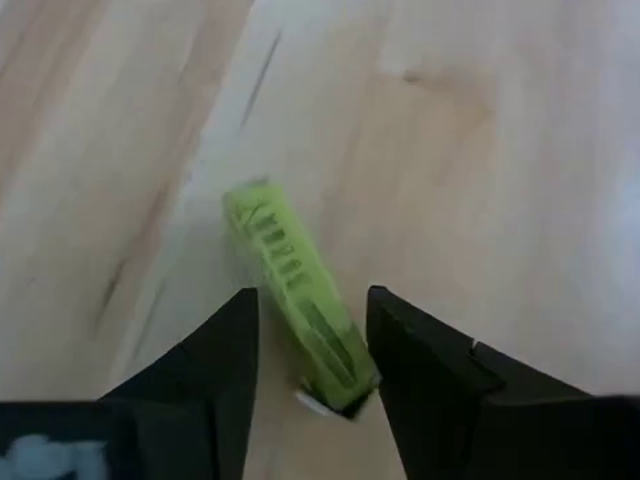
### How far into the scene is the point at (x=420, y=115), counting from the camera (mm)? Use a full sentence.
In this image, the depth of the point at (x=420, y=115) is roughly 147 mm.

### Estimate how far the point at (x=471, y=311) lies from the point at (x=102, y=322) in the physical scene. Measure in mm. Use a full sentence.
The point at (x=471, y=311) lies at a distance from the point at (x=102, y=322) of about 103 mm.

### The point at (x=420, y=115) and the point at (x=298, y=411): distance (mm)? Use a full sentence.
The segment joining the point at (x=420, y=115) and the point at (x=298, y=411) has a length of 100 mm.

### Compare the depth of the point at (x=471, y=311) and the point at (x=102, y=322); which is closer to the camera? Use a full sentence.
Looking at the point at (x=471, y=311) and the point at (x=102, y=322), what sits nearer the lens is the point at (x=102, y=322).

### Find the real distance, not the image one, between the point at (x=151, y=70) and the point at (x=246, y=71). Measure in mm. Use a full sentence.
A string stretched from the point at (x=151, y=70) to the point at (x=246, y=71) would measure 30 mm.

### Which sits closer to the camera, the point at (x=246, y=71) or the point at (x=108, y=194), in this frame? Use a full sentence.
Looking at the point at (x=246, y=71) and the point at (x=108, y=194), the camera sits closer to the point at (x=108, y=194).

